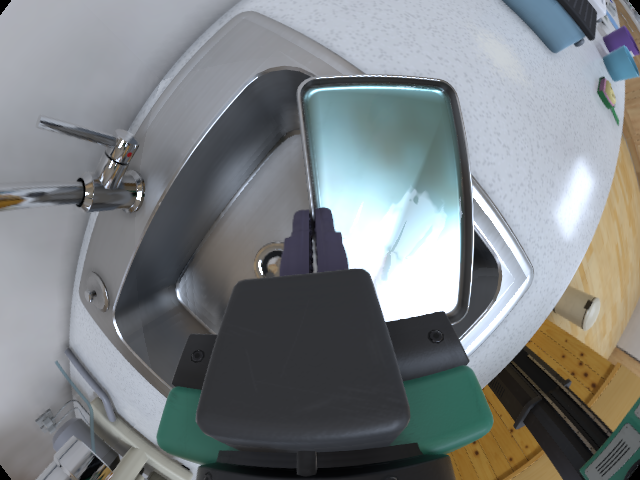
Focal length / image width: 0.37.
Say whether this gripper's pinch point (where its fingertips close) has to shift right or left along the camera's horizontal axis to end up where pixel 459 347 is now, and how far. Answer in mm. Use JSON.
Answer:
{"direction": "right", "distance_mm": 41}

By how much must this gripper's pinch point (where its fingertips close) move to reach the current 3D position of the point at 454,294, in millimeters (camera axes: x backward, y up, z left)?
(-18, -64, -126)

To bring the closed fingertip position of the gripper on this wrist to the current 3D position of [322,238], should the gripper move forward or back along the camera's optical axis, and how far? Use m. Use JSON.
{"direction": "back", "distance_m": 0.042}

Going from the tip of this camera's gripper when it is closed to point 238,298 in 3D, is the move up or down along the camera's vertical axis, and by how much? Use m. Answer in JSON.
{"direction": "down", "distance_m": 0.027}

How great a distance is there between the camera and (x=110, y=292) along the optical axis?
25.0 cm

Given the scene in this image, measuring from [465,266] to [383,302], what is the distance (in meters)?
0.079

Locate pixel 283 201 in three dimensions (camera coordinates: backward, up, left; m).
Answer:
(-0.388, 0.065, 0.061)

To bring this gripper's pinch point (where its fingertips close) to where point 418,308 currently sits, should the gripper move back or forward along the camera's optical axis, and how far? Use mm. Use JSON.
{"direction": "forward", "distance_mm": 19}

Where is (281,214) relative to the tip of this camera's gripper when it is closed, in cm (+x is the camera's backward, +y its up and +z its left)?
(-22.4, 2.8, 6.0)

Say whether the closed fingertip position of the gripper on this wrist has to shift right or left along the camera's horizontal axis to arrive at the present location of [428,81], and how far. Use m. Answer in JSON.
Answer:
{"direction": "right", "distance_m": 0.091}

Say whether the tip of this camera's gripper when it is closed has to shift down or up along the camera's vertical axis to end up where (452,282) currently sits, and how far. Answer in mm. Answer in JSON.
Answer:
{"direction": "down", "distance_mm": 52}

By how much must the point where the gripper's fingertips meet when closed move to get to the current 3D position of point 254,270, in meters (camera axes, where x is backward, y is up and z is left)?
(-0.242, -0.070, 0.113)

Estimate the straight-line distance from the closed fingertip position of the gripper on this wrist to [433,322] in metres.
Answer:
0.121

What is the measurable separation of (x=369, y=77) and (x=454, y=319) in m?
0.213

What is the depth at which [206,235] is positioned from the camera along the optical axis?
404 millimetres

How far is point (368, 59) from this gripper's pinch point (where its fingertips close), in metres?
0.182

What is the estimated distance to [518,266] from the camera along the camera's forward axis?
0.213 meters

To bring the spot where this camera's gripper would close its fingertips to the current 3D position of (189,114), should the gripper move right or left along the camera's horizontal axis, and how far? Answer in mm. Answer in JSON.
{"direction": "left", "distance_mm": 139}

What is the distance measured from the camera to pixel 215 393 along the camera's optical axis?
0.028 meters
